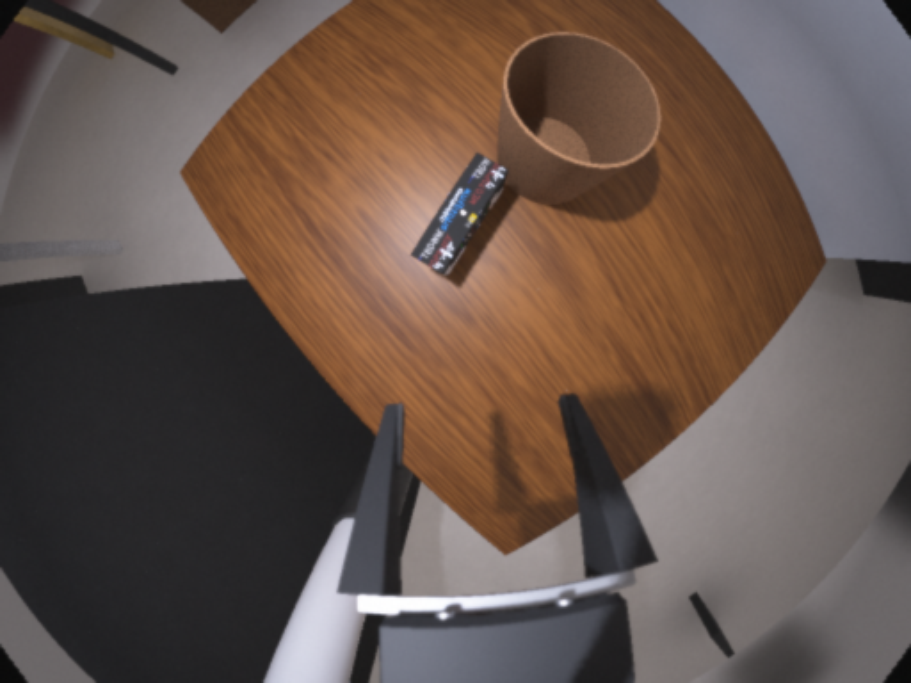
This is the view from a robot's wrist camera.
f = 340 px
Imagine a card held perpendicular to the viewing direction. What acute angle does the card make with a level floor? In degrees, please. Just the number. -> 12
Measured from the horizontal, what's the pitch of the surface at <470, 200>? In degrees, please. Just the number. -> 0
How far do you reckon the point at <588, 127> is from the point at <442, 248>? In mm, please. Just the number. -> 209
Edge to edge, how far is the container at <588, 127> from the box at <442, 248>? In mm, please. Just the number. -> 7
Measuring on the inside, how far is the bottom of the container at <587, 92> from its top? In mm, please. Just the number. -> 149
